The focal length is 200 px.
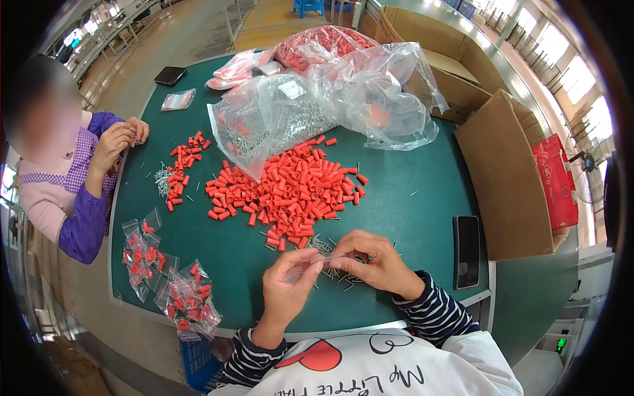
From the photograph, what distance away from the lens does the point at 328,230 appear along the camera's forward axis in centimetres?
36.2

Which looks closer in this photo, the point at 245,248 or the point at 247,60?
the point at 245,248

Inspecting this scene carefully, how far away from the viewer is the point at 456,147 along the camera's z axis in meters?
0.42

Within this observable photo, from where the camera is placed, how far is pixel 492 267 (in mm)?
332

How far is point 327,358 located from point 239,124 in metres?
0.47

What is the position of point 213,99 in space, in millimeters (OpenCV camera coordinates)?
(-259, -270, 445)

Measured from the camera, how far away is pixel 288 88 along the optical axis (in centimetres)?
36.7

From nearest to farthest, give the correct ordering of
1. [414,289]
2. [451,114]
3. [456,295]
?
[414,289] → [456,295] → [451,114]

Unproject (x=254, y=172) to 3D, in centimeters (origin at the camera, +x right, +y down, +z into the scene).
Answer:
(-10.2, -5.3, 35.2)

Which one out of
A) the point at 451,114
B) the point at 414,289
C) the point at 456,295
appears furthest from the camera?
the point at 451,114

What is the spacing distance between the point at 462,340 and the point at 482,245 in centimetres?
24.6

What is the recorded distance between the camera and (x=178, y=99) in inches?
17.35

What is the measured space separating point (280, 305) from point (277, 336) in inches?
2.49

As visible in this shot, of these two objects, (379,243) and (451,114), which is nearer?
(379,243)

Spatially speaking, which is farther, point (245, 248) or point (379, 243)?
point (245, 248)

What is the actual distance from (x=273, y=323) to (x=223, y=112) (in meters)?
0.39

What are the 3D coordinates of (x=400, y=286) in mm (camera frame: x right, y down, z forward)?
(126, 119, 247)

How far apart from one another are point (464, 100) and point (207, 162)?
2.082ft

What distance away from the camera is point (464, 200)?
14.99 inches

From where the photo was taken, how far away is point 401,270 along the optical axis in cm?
25.2

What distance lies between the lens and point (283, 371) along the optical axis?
203mm

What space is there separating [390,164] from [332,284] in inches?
10.50

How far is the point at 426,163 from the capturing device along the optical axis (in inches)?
16.03
